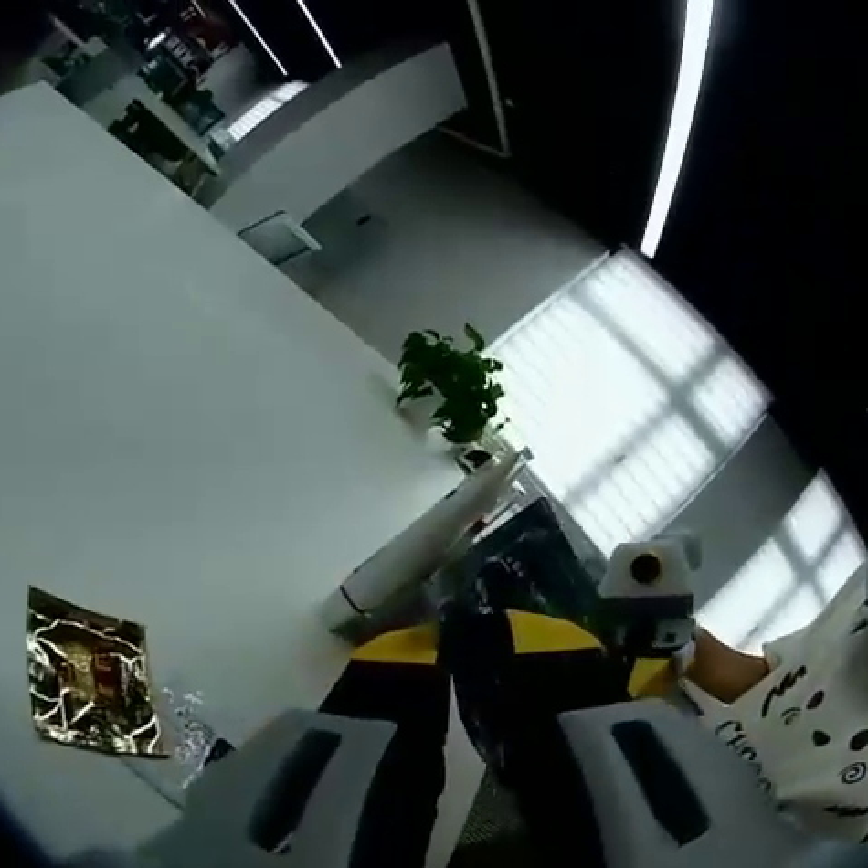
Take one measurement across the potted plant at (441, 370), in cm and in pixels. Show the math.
Physical size ≈ 34.7 cm
Opposite edges: (404, 344), (496, 407)
Size in pixels = √((496 − 404)² + (407 − 344)²) = 112 px
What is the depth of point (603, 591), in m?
0.28
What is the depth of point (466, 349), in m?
2.75
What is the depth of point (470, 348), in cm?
276.4
